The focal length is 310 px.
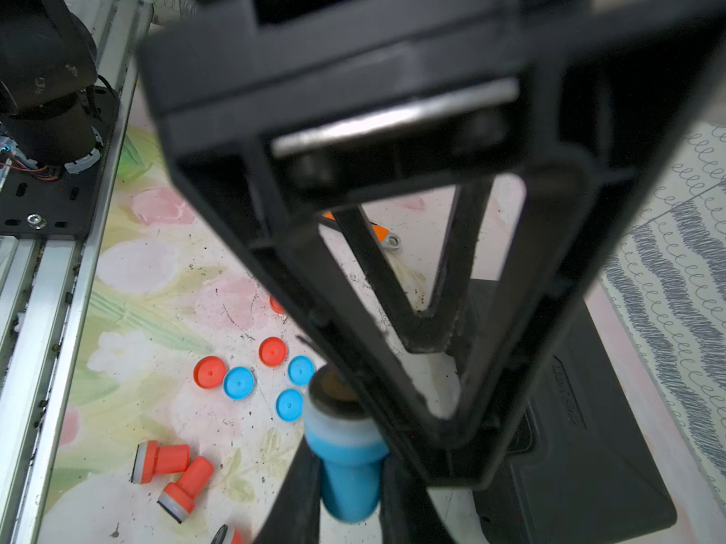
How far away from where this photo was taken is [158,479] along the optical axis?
23.0 centimetres

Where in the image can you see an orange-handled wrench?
(381, 233)

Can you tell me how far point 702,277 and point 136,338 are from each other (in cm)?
70.6

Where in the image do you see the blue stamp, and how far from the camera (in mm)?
[348,490], 77 mm

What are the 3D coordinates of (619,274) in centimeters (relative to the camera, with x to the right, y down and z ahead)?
(43.5, 0.3, 54.4)

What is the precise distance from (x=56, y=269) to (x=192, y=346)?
140 millimetres

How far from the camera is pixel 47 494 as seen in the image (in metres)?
0.205

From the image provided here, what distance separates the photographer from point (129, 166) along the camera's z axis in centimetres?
32.9

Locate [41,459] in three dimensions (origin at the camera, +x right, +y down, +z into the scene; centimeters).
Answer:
(-23.5, 12.8, 21.2)

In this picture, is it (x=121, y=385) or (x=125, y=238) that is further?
(x=125, y=238)

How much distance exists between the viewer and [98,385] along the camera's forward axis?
0.787ft

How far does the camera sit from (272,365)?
292 mm

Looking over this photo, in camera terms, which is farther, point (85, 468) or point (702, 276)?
point (702, 276)

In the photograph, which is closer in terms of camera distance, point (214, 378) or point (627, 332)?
point (214, 378)

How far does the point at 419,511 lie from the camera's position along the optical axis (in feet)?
0.208

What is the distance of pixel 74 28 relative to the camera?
0.708ft

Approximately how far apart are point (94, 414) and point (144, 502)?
0.076 m

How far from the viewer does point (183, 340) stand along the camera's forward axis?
0.907 feet

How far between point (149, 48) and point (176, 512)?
27.2 cm
